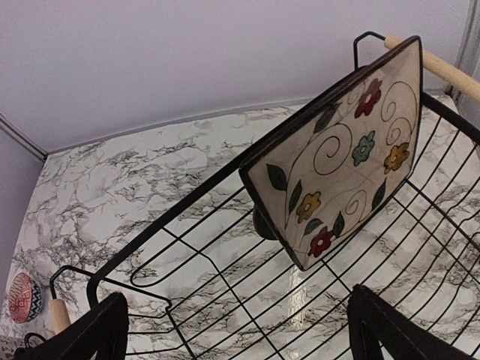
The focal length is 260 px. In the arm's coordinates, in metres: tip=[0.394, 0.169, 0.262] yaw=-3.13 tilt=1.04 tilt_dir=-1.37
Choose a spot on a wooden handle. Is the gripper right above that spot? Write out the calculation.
Wooden handle: at (433, 64)
Spot straight below the gripper: (295, 316)
Gap right in the picture ≈ 0.194 m
Gap up in the picture ≈ 0.187 m
Picture right, in the arm's axes = (cos(yaw), sin(yaw)) = (cos(-3.13), sin(-3.13)) = (-1.000, -0.012)
Picture up, in the arm's axes = (-sin(yaw), cos(yaw)) = (0.012, -1.000)
Move = gap right * picture right + gap up * picture up = 0.194 * (-1.000, -0.012) + 0.187 * (0.012, -1.000) = (-0.192, -0.189) m
Target = tip + move = (0.394, 0.169) + (-0.192, -0.189) = (0.202, -0.020) m
Length of the move = sqrt((-0.192)^2 + (-0.189)^2) = 0.269 m
Lined up (within 0.02 m)? 0.269 >= 0.02, so no
